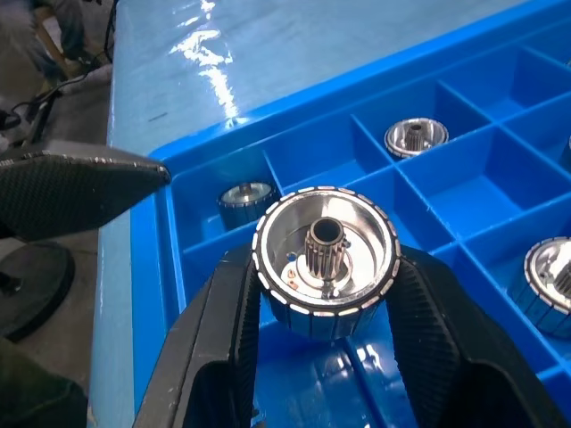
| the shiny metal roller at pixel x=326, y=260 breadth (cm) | 3 |
